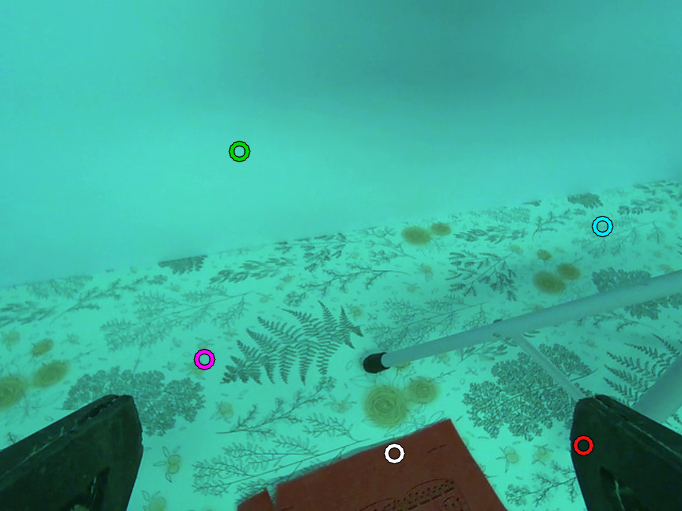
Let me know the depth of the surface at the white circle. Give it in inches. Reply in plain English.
The estimated depth of the surface at the white circle from the camera is 16 in.

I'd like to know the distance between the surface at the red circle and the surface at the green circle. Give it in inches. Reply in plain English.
A straight line from the surface at the red circle to the surface at the green circle would be 19 in long.

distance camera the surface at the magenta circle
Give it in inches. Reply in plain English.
From the lens, the surface at the magenta circle is about 19 in away.

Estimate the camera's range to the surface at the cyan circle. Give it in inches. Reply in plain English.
The image puts the surface at the cyan circle at a depth of 26 in.

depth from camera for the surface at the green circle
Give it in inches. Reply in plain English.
In camera coordinates, the surface at the green circle has a depth of 20 in.

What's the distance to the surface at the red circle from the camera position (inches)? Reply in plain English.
The surface at the red circle sits 4 in from the camera.

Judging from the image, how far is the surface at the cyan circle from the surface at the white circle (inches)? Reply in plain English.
The 3D distance between the surface at the cyan circle and the surface at the white circle comes to 19 in.

